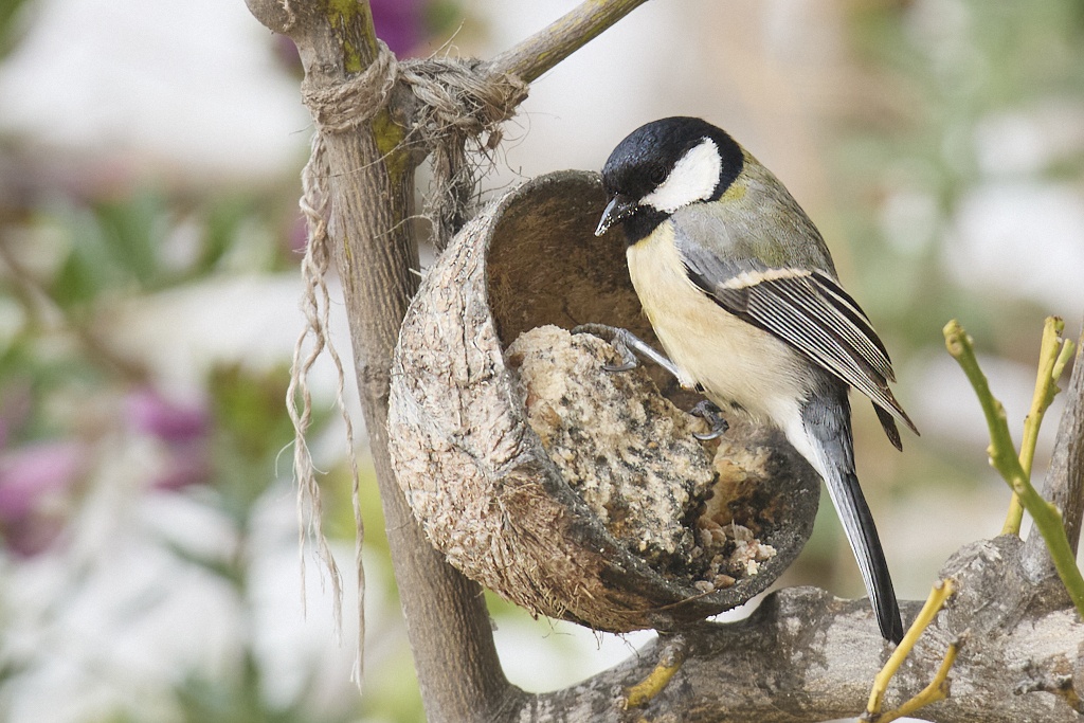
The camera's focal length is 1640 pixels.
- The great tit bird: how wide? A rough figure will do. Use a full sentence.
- The great tit bird has a width of 0.04 meters.
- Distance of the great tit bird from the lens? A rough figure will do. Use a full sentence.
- From the look of it, the great tit bird is 0.38 meters from the camera.
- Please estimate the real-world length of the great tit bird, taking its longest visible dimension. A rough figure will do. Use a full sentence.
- In the real world, the longest dimension of the great tit bird is about 0.14 meters.
